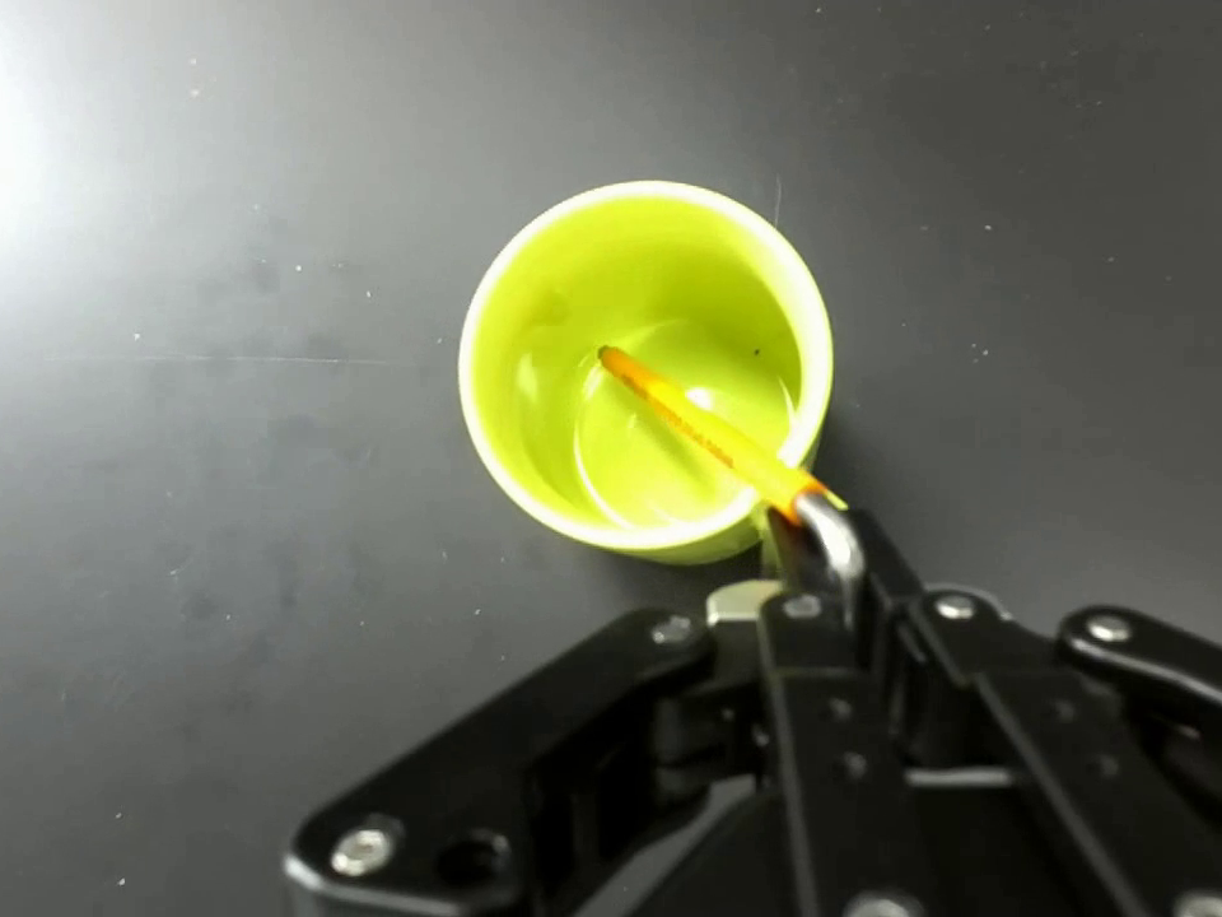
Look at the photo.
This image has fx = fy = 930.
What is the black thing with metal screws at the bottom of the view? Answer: It is a robotic or hand-held gripper with jointed black linkages.
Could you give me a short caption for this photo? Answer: A black gripper holds a slim orange and yellow object with a metal end over a bright lime-yellow cup on a dark surface.
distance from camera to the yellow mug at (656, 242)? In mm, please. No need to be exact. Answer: 239
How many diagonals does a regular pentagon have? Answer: Five diagonals
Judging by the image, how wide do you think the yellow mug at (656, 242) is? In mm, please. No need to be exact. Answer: 85
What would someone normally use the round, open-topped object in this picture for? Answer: It would normally be used for holding a drink.
